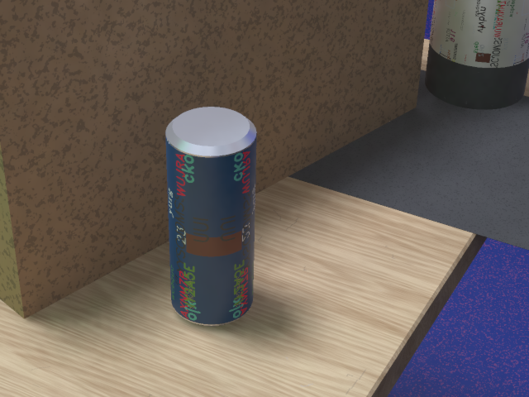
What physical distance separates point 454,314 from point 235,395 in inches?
41.50

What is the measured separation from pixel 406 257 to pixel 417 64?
21.3 cm

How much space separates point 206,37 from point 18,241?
17.7cm

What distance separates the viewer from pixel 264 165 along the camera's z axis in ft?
2.619

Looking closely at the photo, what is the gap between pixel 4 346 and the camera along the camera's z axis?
661 millimetres

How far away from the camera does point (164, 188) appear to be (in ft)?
2.385

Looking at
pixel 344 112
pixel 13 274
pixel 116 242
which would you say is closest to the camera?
pixel 13 274

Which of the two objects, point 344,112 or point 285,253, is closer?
point 285,253

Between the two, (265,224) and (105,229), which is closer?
(105,229)

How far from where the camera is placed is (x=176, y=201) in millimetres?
633

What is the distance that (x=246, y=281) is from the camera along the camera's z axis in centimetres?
67.1

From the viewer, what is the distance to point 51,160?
25.28 inches

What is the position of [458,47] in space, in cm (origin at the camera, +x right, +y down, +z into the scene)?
(16.2, -12.6, 89.5)

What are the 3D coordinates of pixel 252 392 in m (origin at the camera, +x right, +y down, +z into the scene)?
(-0.007, 0.114, 0.634)

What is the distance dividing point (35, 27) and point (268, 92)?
21.6cm

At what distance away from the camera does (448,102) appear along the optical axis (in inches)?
36.47

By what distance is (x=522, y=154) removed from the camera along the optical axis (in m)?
0.860

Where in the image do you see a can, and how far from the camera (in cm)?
(211, 214), 62.7 cm
